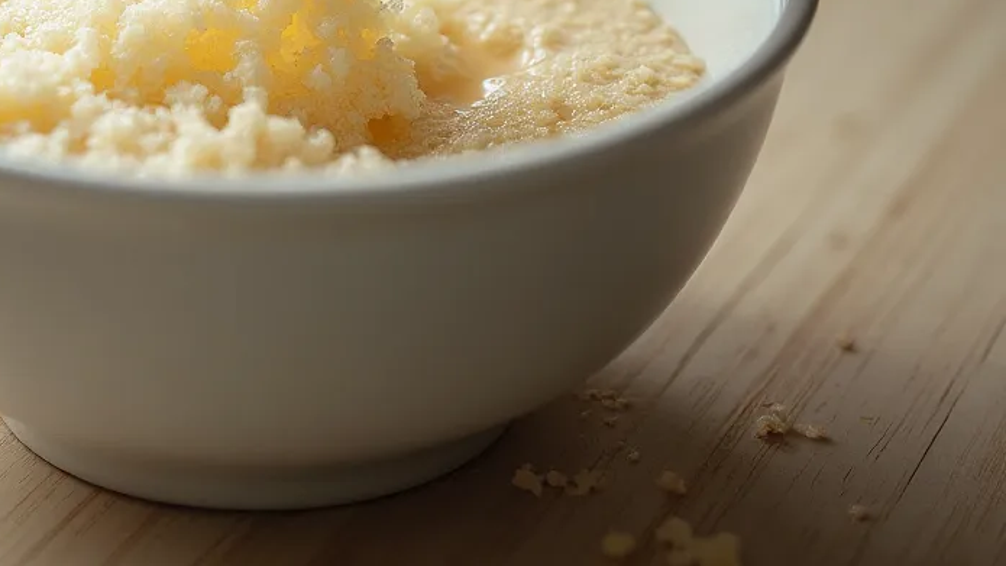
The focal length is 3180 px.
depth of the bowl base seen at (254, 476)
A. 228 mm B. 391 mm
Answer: B.
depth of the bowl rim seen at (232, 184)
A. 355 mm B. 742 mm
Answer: A.
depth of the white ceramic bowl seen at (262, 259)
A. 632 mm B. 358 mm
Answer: B.
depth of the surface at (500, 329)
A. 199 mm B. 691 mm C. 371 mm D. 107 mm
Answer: C.
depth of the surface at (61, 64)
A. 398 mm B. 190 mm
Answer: A.
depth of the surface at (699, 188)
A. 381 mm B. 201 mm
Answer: A.
